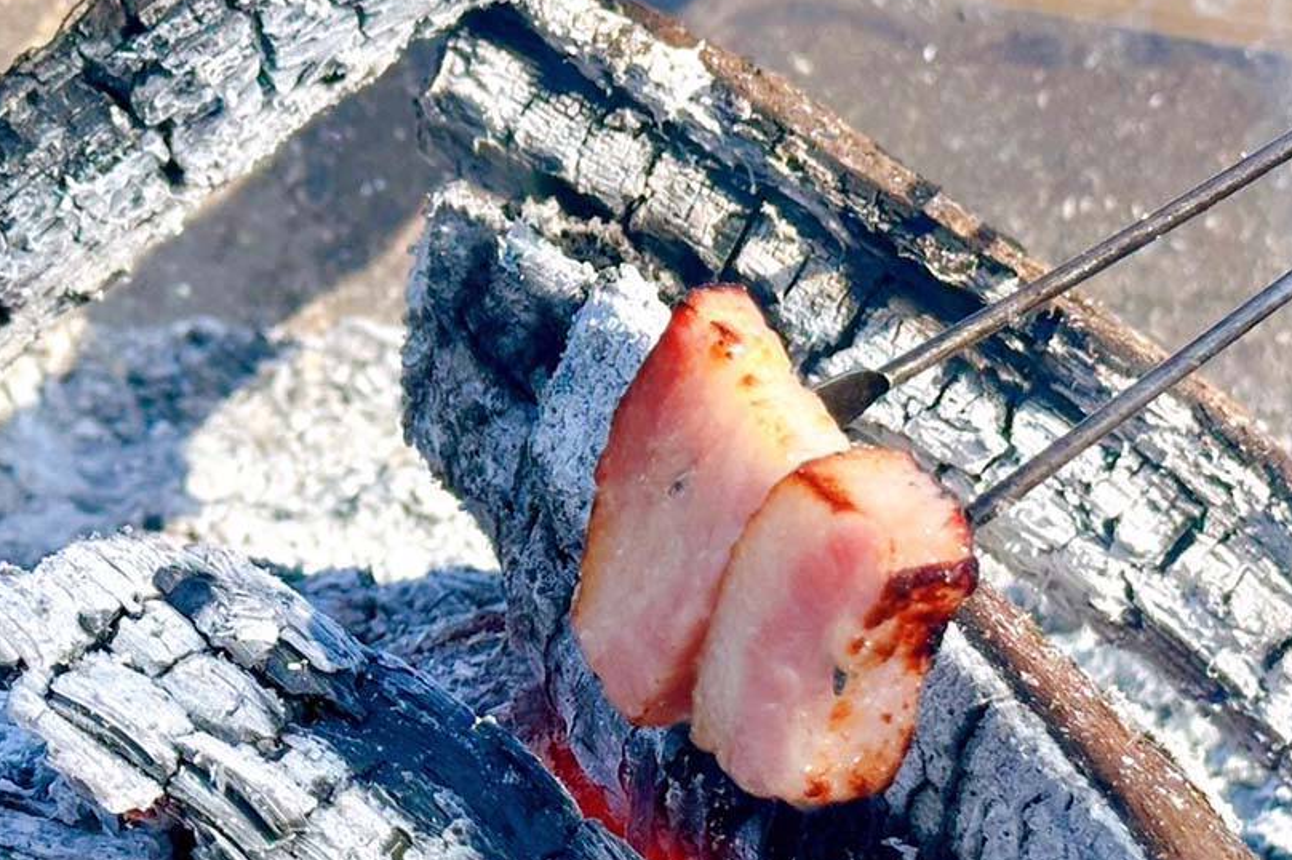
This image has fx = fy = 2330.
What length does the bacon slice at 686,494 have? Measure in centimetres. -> 5.2
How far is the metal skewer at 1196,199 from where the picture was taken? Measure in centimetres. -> 28.7
